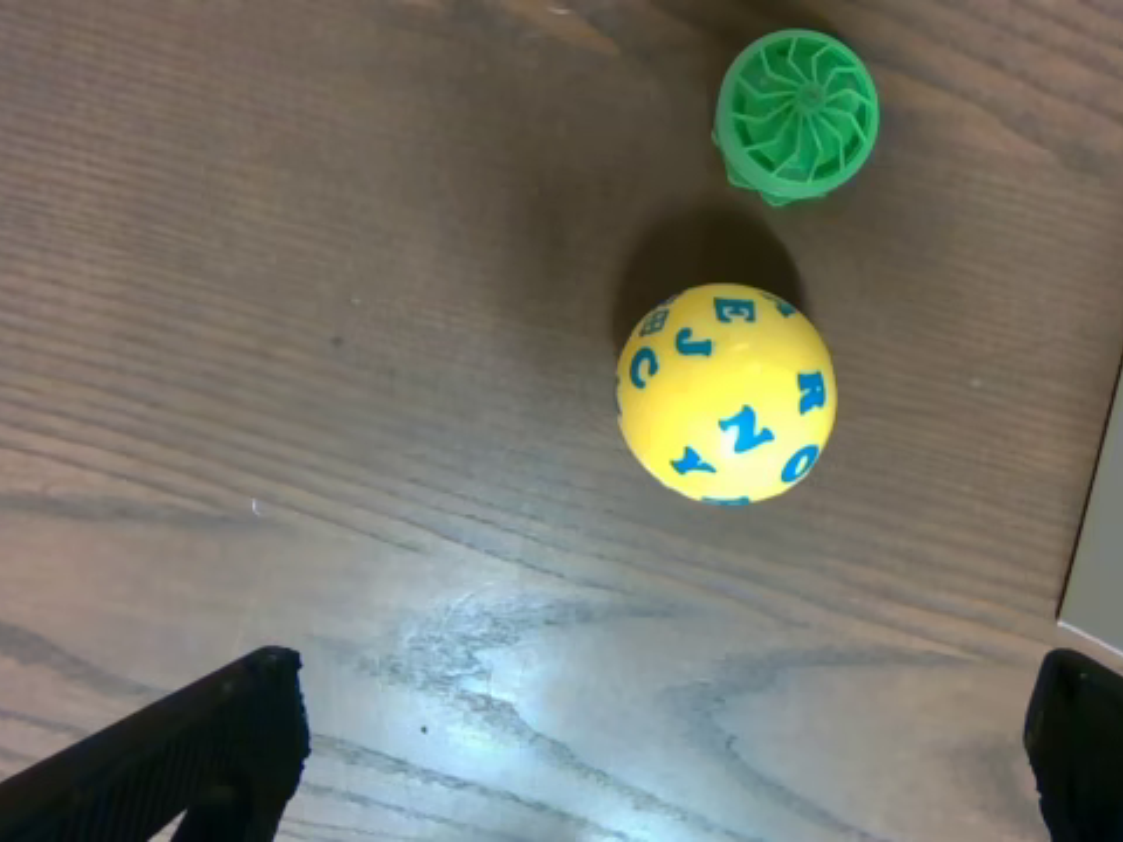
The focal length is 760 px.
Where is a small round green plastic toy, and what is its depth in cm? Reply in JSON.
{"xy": [798, 97], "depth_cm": 23.7}
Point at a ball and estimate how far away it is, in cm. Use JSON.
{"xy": [726, 389], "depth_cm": 20.0}
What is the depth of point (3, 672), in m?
0.249
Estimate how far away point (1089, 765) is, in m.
0.082
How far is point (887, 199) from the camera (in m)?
0.266
